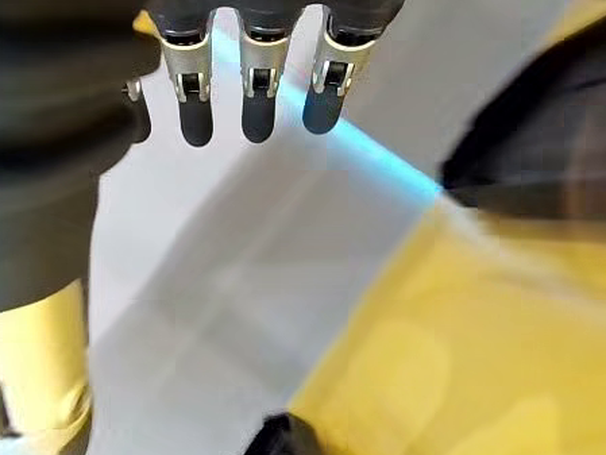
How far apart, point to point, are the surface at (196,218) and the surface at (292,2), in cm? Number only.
54.5
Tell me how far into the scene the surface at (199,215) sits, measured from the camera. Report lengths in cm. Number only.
60.9
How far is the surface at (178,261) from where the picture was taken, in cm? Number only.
59.9
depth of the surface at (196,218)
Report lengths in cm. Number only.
60.8
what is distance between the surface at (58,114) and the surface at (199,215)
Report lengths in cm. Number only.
56.5
